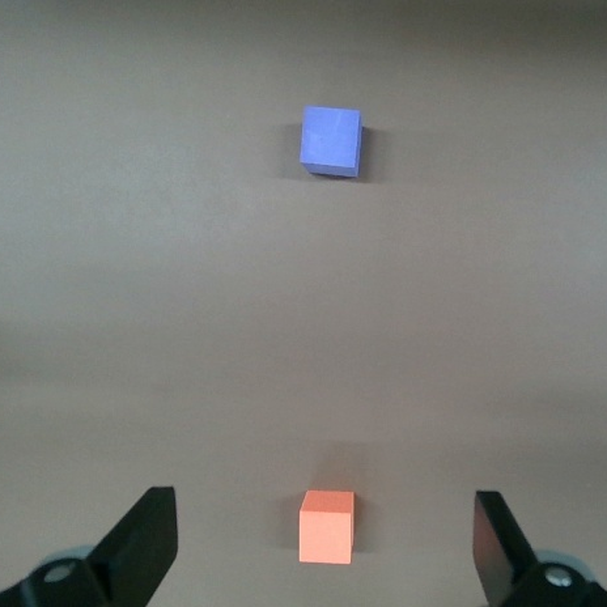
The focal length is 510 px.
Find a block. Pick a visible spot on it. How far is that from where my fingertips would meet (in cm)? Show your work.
Where the fingertips would meet: at (329, 500), depth ≈ 16.4 cm
Block: at (326, 516), depth ≈ 59.1 cm
Forward = object depth − fingertip depth = 59.1 − 16.4 = 42.7 cm
Right of the fingertips ≈ -3.2 cm
Down from the fingertips ≈ 17.5 cm
Distance = √(forward² + right² + down²) = √(42.7² + (-3.2)² + 17.5²) = 46.3 cm
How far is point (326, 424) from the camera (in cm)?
63.5
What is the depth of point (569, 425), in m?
0.624
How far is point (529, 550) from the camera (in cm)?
11.5
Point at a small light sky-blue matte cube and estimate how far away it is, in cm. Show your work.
Location: (331, 131)
Edge pixels: (301, 139), (360, 144)
Size in pixels = √((360 − 301)² + (144 − 139)²) = 59 px
Physical size ≈ 6.3 cm
Distance from the camera = focal length × physical size ÷ size in pixels = 510 × 6.3 ÷ 59 = 54.5 cm
